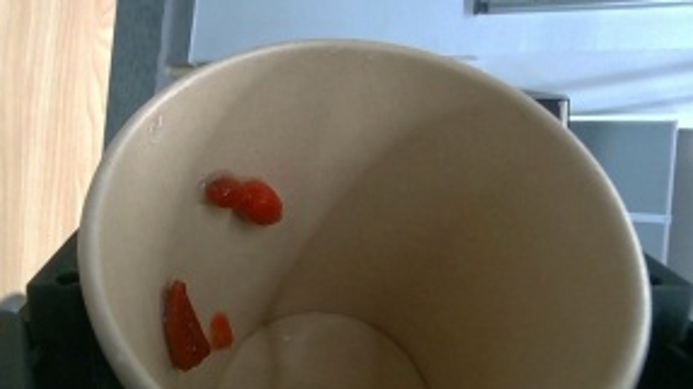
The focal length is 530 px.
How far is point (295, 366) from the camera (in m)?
0.14
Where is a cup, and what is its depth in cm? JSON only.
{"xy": [447, 235], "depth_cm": 11.1}
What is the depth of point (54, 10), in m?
0.41
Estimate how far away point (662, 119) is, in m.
1.82
